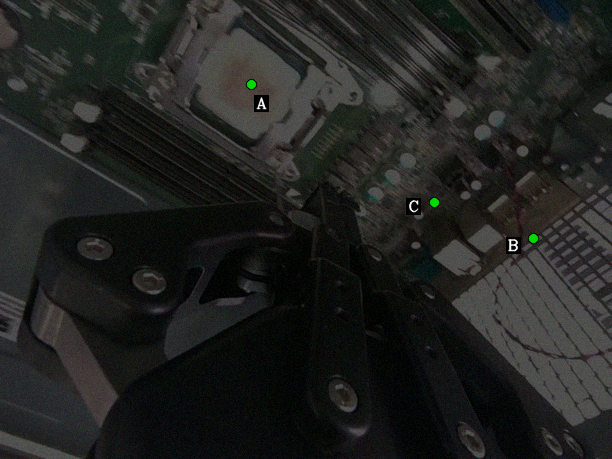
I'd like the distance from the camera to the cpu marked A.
18.9 centimeters.
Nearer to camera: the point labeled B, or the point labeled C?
The point labeled B.
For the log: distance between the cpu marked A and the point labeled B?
16.8 centimeters.
